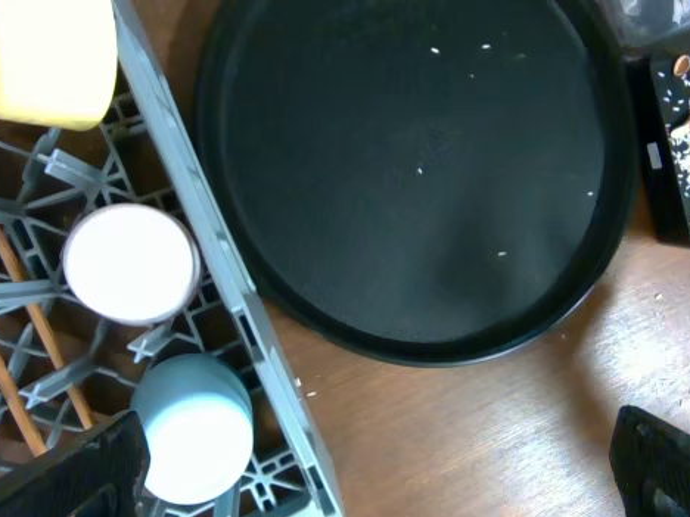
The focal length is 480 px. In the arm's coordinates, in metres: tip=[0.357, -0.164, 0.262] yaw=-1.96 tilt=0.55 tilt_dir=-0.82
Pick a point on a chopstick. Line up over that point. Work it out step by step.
Chopstick: at (14, 265)
Going straight down, the gripper lands at: (291, 322)
Offset right in the image ≈ -0.173 m
Offset up in the image ≈ 0.038 m
Image right, in the arm's axes = (cos(yaw), sin(yaw)) = (cos(-1.96), sin(-1.96)) = (-0.379, -0.925)
Image up, in the arm's axes = (-sin(yaw), cos(yaw)) = (0.925, -0.379)
Move = offset right × image right + offset up × image up = -0.173 × (-0.379, -0.925) + 0.038 × (0.925, -0.379) = (0.101, 0.146) m
New position = tip + move = (0.357, -0.164) + (0.101, 0.146) = (0.458, -0.018) m
Distance to move = √(0.101² + 0.146²) = 0.178 m
Lined up already (within 0.02 m)? 0.178 ≥ 0.02, so no
